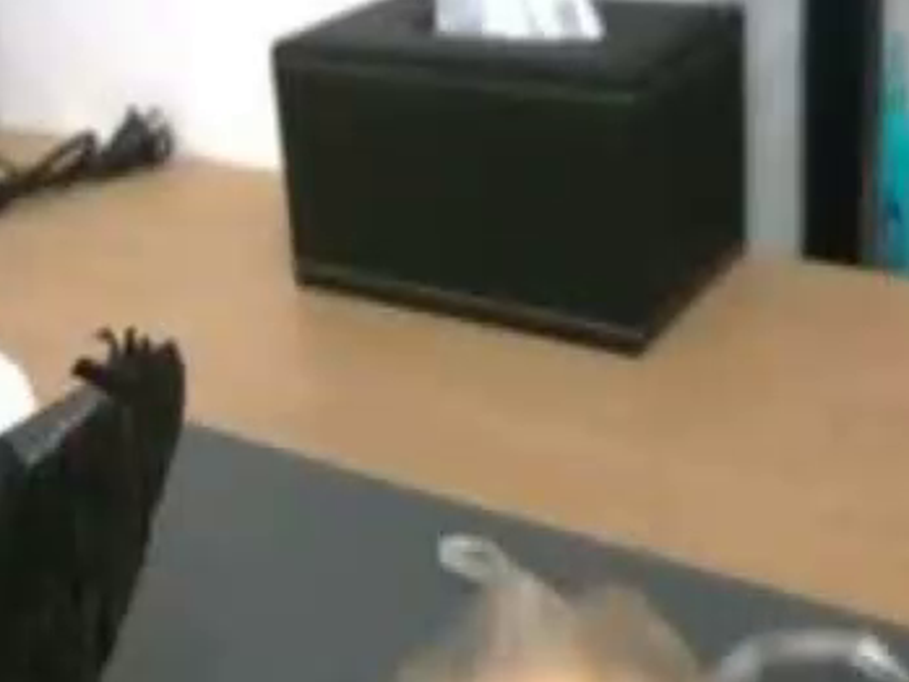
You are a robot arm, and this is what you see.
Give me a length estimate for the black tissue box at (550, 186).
Measured end to end, the black tissue box at (550, 186) is approximately 224 mm.
